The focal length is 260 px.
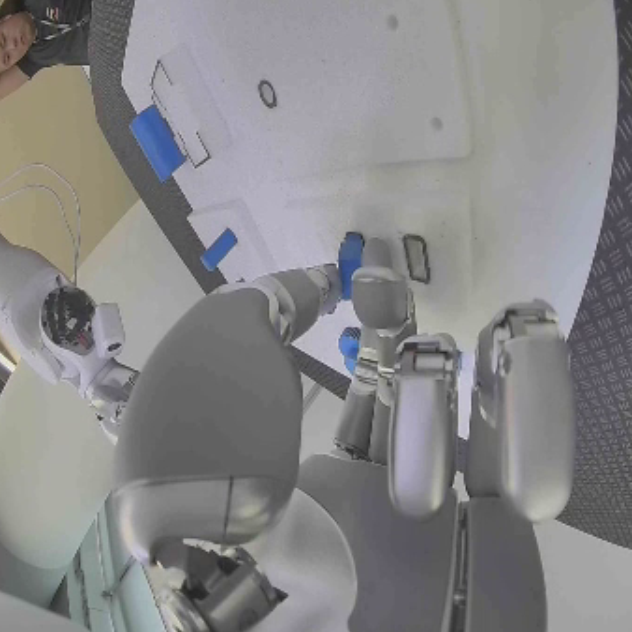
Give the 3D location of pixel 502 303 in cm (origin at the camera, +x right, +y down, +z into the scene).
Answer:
(8.6, -0.5, 9.9)

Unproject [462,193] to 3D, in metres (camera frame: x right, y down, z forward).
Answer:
(0.055, -0.037, 0.082)

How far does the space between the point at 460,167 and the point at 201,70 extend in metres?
0.160

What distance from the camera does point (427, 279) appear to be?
0.118m

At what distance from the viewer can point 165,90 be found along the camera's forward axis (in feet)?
0.435

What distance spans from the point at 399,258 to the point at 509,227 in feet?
0.180

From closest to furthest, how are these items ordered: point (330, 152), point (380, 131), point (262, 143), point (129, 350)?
point (380, 131) → point (330, 152) → point (262, 143) → point (129, 350)

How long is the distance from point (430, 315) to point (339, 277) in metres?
0.055

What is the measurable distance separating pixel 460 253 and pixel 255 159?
13.1 cm

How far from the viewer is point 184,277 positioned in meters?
1.417

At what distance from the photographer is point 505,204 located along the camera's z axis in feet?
0.242

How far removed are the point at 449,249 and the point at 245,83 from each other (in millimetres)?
122

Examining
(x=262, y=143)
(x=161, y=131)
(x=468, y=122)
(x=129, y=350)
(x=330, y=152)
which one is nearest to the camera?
(x=468, y=122)

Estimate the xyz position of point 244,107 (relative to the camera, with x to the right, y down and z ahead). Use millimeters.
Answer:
(-42, -96, 125)

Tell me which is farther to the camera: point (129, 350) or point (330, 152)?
point (129, 350)

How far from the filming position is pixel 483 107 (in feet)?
0.195

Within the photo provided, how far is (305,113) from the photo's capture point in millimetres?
100

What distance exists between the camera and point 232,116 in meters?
0.139

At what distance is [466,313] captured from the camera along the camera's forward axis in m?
0.116

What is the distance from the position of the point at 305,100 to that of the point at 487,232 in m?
0.088

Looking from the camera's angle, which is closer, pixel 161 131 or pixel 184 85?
pixel 184 85

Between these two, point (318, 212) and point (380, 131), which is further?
point (318, 212)

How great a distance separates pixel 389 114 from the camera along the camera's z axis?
7.8 centimetres
